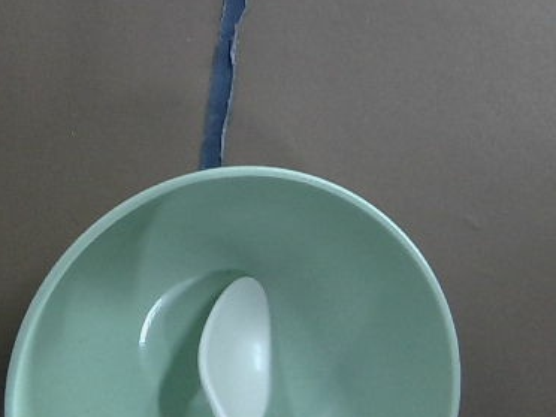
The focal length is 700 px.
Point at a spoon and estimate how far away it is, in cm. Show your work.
Location: (236, 368)
Endpoints: (209, 405), (268, 405)
Apparent size = 268 − 209 = 59 px
Real size ≈ 2.0 cm
Distance = focal length × real size / apparent size = 700 × 2.0 / 59 = 23.7 cm
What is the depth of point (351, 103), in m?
0.264
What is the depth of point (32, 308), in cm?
19.1
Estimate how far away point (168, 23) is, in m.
0.251
